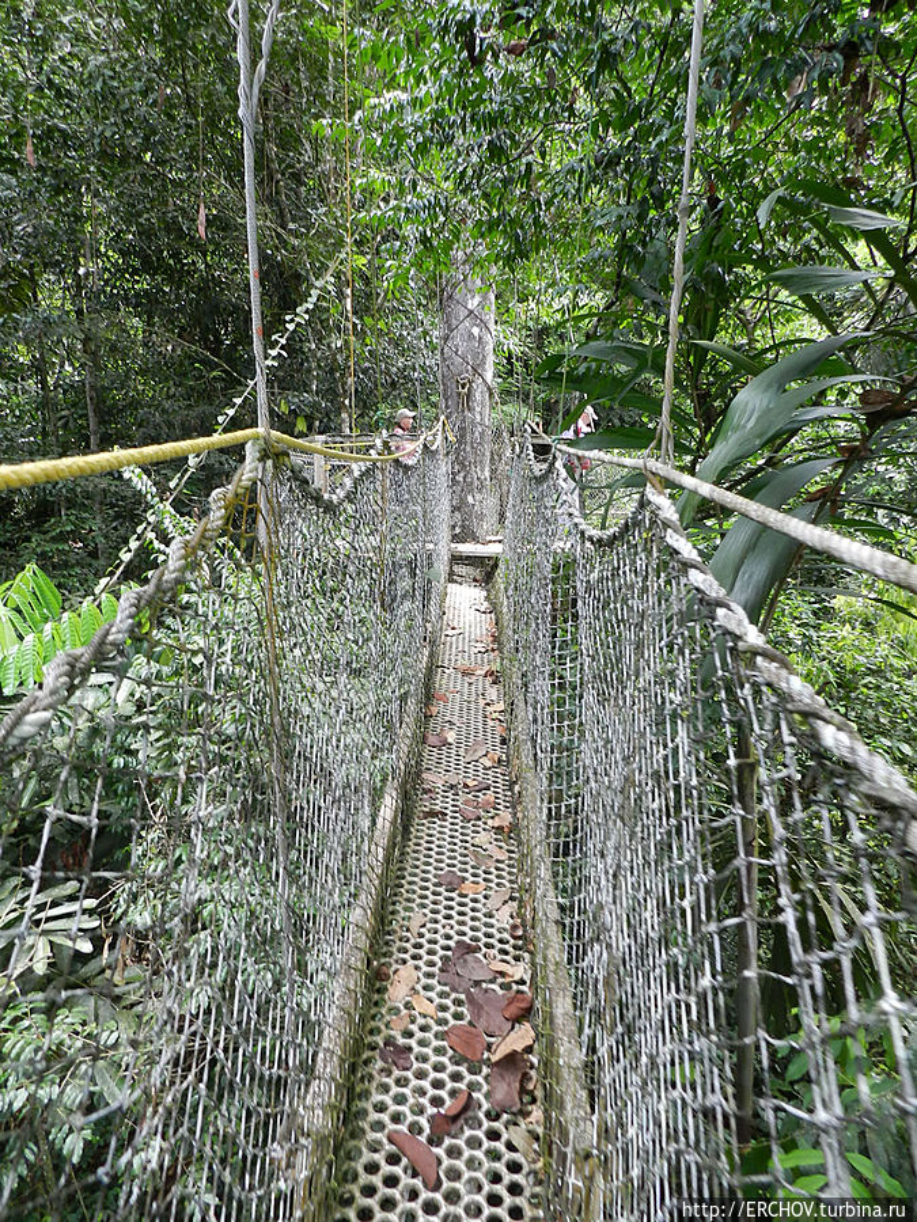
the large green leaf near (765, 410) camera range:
298 cm
